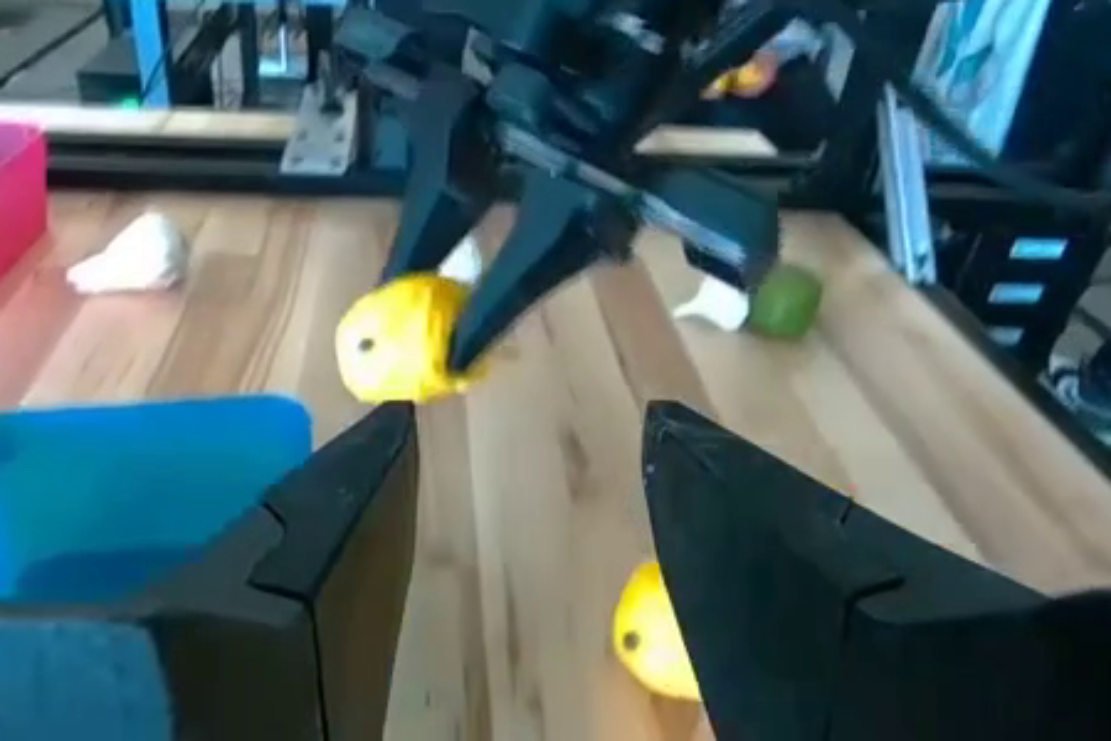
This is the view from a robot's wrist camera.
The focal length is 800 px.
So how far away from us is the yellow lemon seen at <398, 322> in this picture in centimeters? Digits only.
27.1
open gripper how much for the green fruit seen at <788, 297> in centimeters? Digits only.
3.7
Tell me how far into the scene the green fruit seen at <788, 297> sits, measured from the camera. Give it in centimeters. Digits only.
46.4
